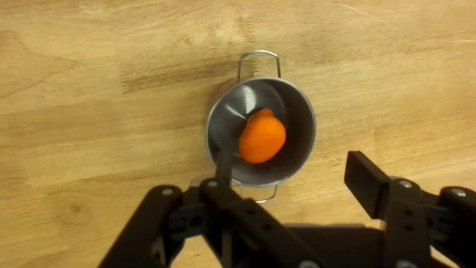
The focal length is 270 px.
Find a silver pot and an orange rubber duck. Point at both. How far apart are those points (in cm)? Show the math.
Silver pot: at (302, 123), depth ≈ 25.7 cm
Orange rubber duck: at (262, 139), depth ≈ 25.6 cm
Difference in the image plane ≈ 4.1 cm
Depth difference = 25.7 - 25.6 = 0.1 cm
Distance = sqrt(difference in the image plane^2 + depth difference^2) = sqrt(4.1^2 + 0.1^2) = 4.1 cm
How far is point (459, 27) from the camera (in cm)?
30.0
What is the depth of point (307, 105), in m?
0.229
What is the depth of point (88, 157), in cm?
27.8
